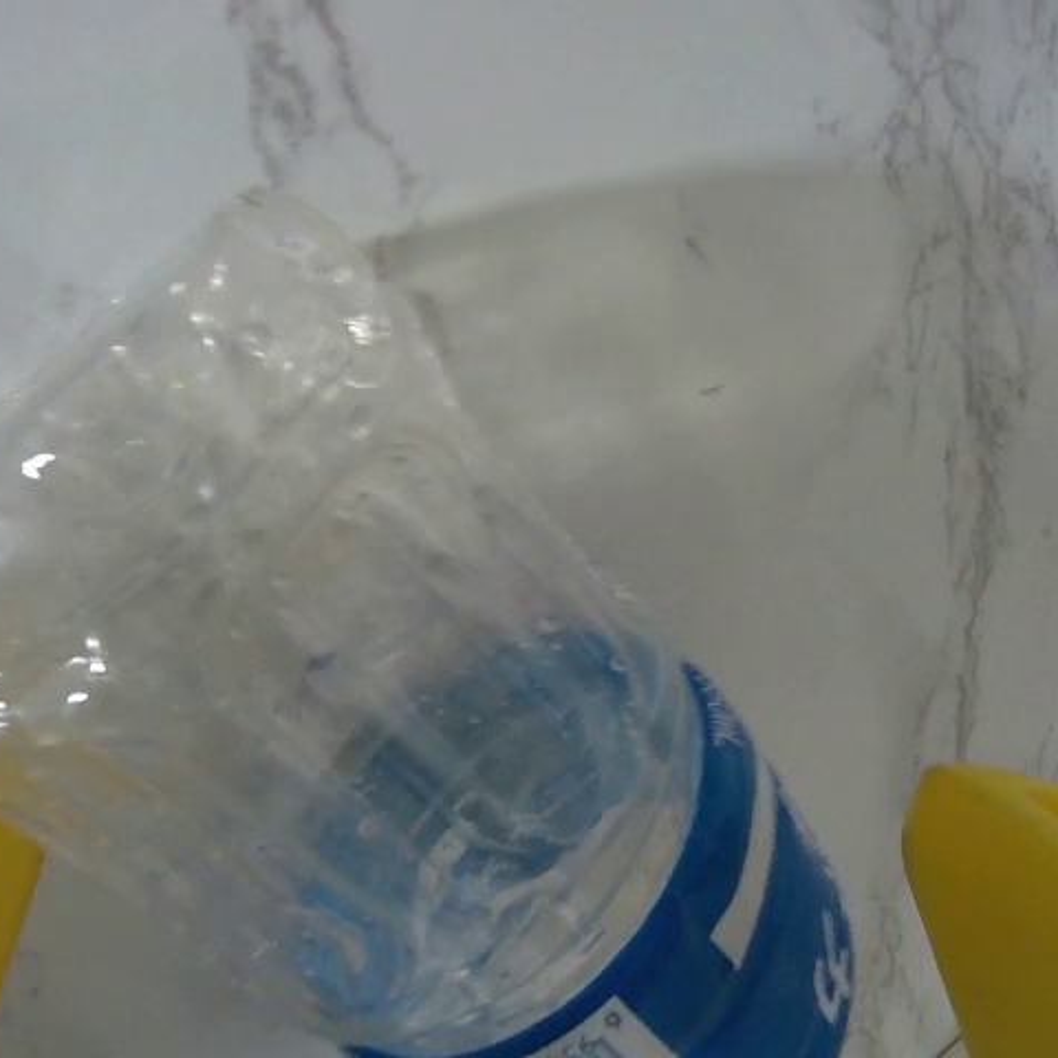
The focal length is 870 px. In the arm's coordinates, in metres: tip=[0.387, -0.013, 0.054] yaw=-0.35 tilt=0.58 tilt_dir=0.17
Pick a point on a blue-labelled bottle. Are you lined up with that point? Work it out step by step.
Blue-labelled bottle: at (223, 616)
Going straight down, the gripper lands at: (379, 710)
Gap right in the picture ≈ -0.017 m
Gap up in the picture ≈ 0.013 m
Picture right, in the arm's axes = (cos(yaw), sin(yaw)) = (cos(-0.35), sin(-0.35)) = (0.939, -0.343)
Picture up, in the arm's axes = (-sin(yaw), cos(yaw)) = (0.343, 0.939)
Move = gap right × picture right + gap up × picture up = -0.017 × (0.939, -0.343) + 0.013 × (0.343, 0.939) = (-0.012, 0.018) m
New position = tip + move = (0.387, -0.013) + (-0.012, 0.018) = (0.375, 0.005) m
Length of the move = √((-0.012)² + 0.018²) = 0.022 m
Lined up (within 0.02 m)? 0.022 ≥ 0.02, so no
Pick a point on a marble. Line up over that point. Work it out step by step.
Marble: at (785, 281)
Going straight down, the gripper lands at: (379, 710)
Gap right in the picture ≈ 0.089 m
Gap up in the picture ≈ 0.058 m
Picture right, in the arm's axes = (cos(yaw), sin(yaw)) = (cos(-0.35), sin(-0.35)) = (0.939, -0.343)
Picture up, in the arm's axes = (-sin(yaw), cos(yaw)) = (0.343, 0.939)
Move = gap right × picture right + gap up × picture up = 0.089 × (0.939, -0.343) + 0.058 × (0.343, 0.939) = (0.103, 0.024) m
New position = tip + move = (0.387, -0.013) + (0.103, 0.024) = (0.490, 0.011) m
Length of the move = √(0.103² + 0.024²) = 0.106 m
Lined up already (within 0.02 m)? 0.106 ≥ 0.02, so no
